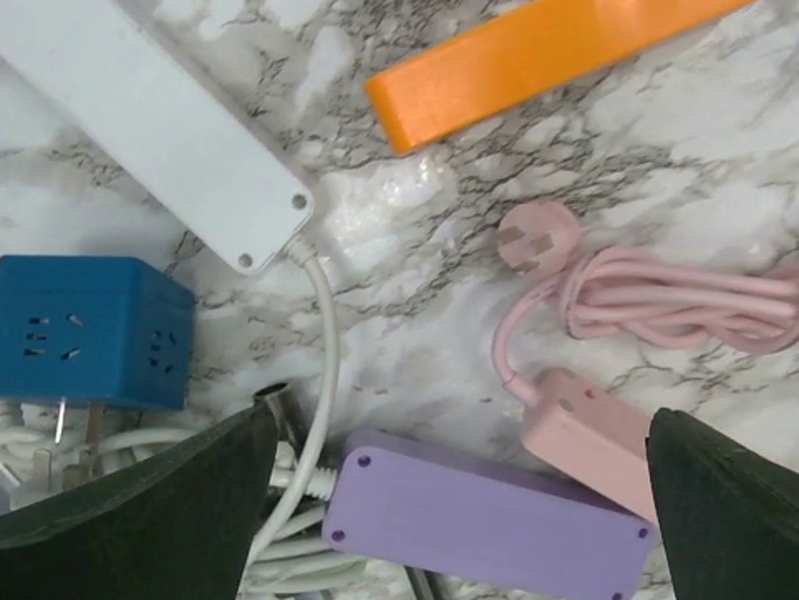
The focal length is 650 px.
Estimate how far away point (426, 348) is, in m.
0.330
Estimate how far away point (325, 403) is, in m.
0.286
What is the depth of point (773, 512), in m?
0.087
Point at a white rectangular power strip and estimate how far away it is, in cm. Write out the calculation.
Position in the image: (32, 0)
Opposite edges: (94, 140), (176, 50)
Size in the image = sqrt((176 - 94)^2 + (140 - 50)^2) = 122 px
Physical size: about 5.2 cm
Depth = focal length * physical size / size in the image = 650 * 5.2 / 122 = 27.7 cm
